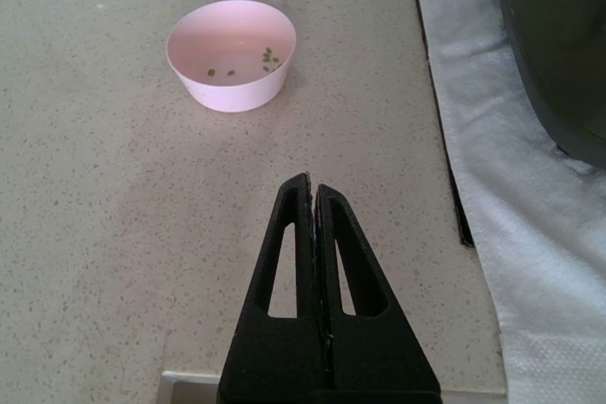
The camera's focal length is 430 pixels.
[request] Before I pick it up, is the small pink bowl at pixel (x=234, y=92) wider than 2in? Return a boolean.
[reply] True
[request] Could you work out the distance between the small pink bowl at pixel (x=234, y=92) and the bench at pixel (x=44, y=196)? Answer in inches.
[reply] Close to 7.5in.
